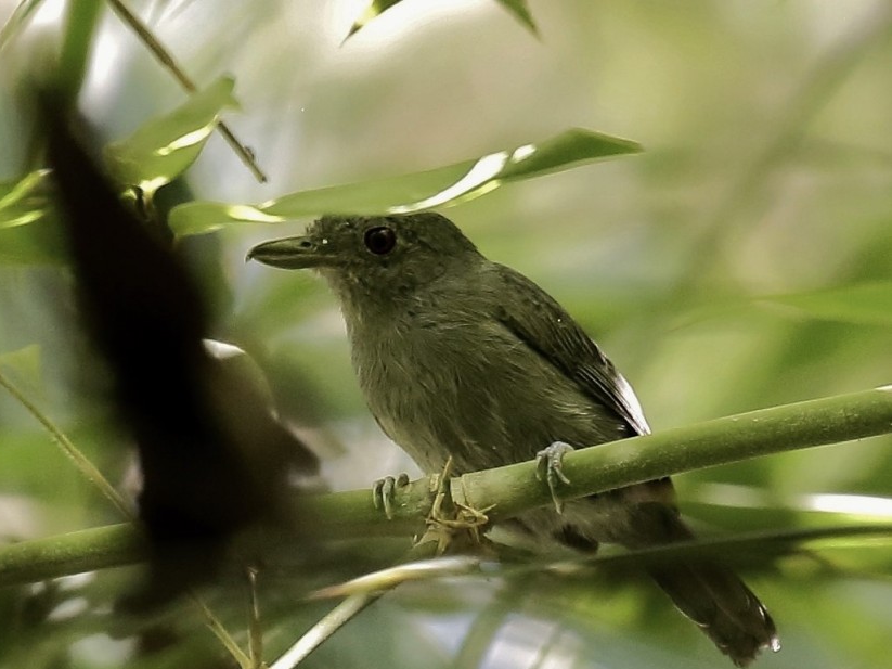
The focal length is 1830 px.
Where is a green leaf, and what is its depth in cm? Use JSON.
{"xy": [413, 184], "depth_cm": 40.0}
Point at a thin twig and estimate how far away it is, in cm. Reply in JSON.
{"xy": [33, 410], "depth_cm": 40.3}
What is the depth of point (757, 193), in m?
0.513
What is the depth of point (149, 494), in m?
0.352
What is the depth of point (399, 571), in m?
0.405
